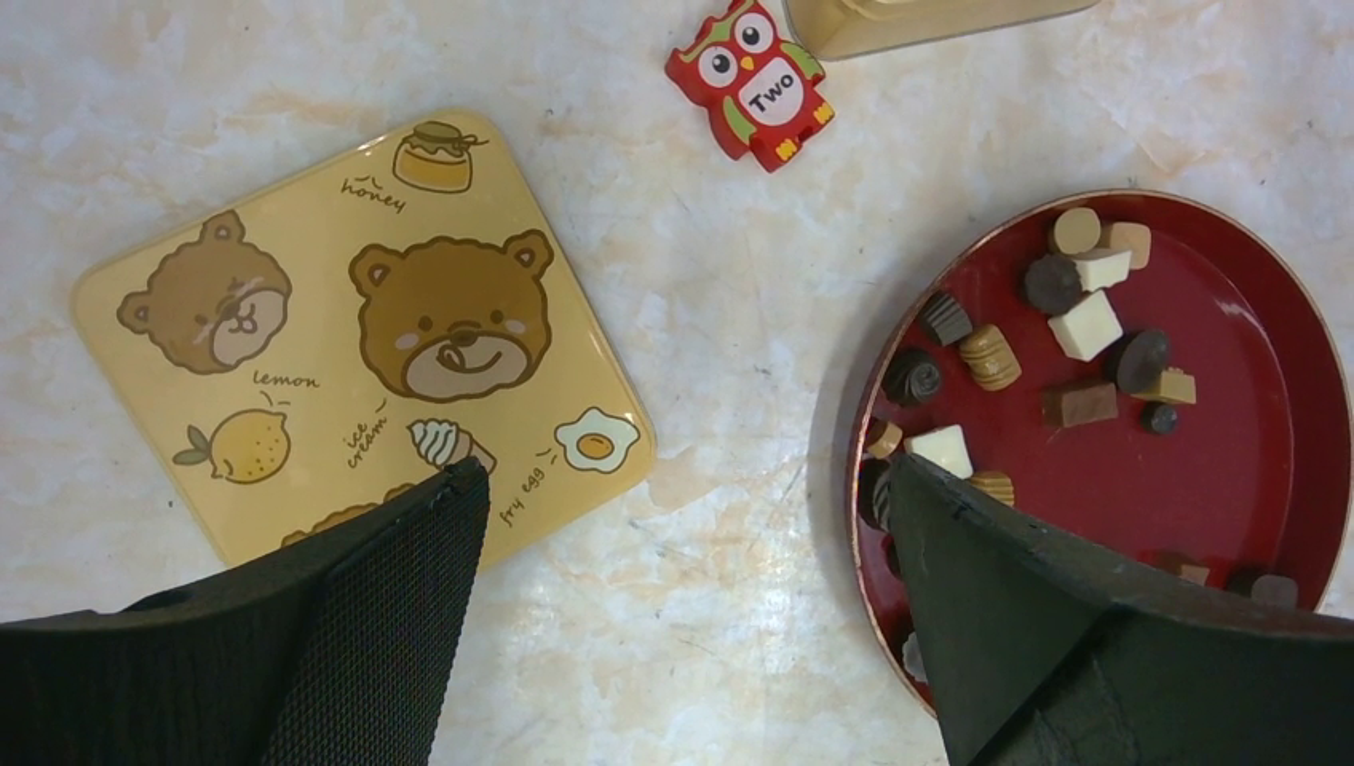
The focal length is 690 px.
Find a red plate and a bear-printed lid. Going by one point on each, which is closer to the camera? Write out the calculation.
Red plate: at (1254, 479), depth ≈ 39.7 cm
Bear-printed lid: at (368, 335), depth ≈ 28.6 cm
Comparison: 28.6 < 39.7
Closer to the camera: bear-printed lid
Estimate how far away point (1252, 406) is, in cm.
39.4
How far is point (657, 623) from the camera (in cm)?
33.3
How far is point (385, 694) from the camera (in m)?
0.098
